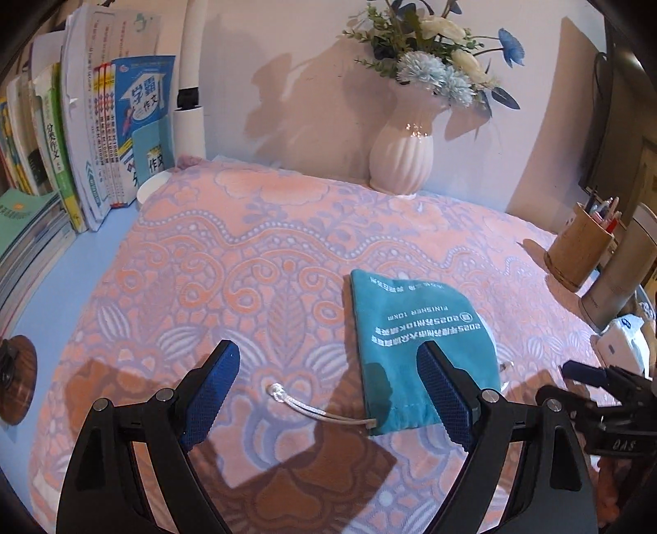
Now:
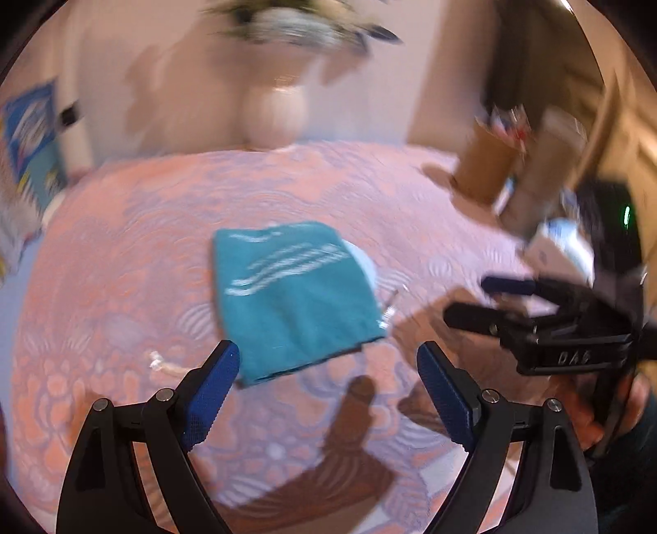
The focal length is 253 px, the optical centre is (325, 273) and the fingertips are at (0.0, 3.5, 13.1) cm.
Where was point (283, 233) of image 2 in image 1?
[417, 290]
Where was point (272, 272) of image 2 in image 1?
[413, 328]
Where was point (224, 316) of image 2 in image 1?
[365, 364]
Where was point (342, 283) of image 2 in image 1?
[475, 353]
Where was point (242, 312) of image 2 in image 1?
[382, 363]
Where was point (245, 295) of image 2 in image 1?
[386, 347]
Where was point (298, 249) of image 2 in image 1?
[438, 311]
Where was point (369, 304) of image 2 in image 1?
[493, 376]
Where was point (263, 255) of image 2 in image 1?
[404, 309]
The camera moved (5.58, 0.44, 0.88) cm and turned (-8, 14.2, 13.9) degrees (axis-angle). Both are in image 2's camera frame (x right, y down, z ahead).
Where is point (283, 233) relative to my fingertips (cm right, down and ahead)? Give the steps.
Same point in image 1: (417, 290)
Lens distortion: too large to triangulate
Estimated depth: about 18.4 cm
Right of the camera: about -3.2 cm
Down from the camera: about -3.0 cm
Offset = (right, down, depth) - fingertips = (-3.2, -3.0, 18.4) - (0.0, 3.5, 13.1) = (-3.2, -6.5, 5.3) cm
Would closing now pinch that exact spot? no
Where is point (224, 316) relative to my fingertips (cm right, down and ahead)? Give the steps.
Same point in image 1: (365, 364)
Lens distortion: too large to triangulate
Estimated depth: about 13.5 cm
Right of the camera: about -5.8 cm
Down from the camera: about 2.4 cm
Offset = (right, down, depth) - fingertips = (-5.8, 2.4, 13.5) - (0.0, 3.5, 13.1) = (-5.8, -1.1, 0.4) cm
Would closing now pinch that exact spot? no
